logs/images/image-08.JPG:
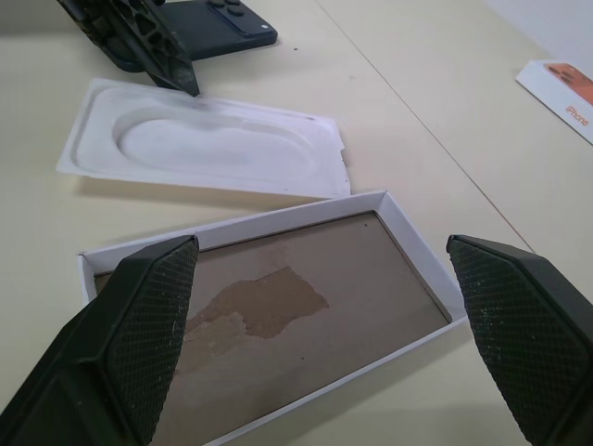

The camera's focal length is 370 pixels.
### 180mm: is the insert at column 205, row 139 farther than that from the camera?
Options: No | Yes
Yes

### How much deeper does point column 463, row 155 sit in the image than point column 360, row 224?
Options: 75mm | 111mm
75mm

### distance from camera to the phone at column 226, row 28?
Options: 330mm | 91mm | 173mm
330mm

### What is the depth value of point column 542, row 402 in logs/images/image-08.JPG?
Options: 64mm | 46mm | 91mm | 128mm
64mm

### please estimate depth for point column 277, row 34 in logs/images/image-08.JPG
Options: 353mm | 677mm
353mm

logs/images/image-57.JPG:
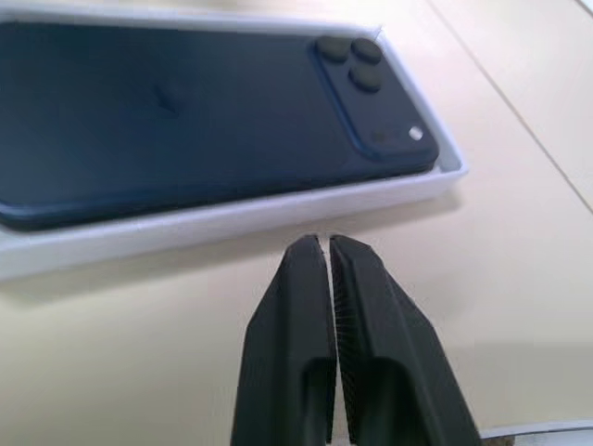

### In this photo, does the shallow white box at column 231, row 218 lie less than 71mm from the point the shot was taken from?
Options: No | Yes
No

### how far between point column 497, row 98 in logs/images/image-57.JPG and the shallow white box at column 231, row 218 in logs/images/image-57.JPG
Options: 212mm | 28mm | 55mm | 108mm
212mm

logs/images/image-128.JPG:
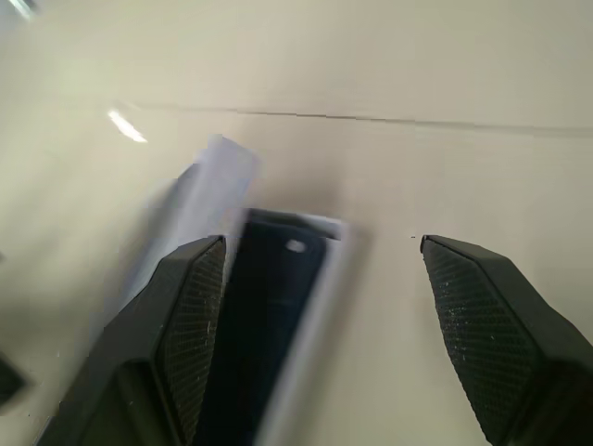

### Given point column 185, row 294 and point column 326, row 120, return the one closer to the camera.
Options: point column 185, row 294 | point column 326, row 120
point column 185, row 294

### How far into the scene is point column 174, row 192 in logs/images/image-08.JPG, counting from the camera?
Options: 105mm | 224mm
224mm

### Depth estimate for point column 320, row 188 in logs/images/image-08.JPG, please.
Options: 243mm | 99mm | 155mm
243mm

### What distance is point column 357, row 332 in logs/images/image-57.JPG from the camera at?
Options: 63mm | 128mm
63mm

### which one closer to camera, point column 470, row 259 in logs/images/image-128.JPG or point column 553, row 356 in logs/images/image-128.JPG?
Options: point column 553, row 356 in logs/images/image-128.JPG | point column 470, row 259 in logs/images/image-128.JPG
point column 553, row 356 in logs/images/image-128.JPG

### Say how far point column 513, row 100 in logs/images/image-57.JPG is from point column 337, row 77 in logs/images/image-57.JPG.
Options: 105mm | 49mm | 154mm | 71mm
154mm

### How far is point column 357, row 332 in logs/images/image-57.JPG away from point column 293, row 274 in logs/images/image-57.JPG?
19mm

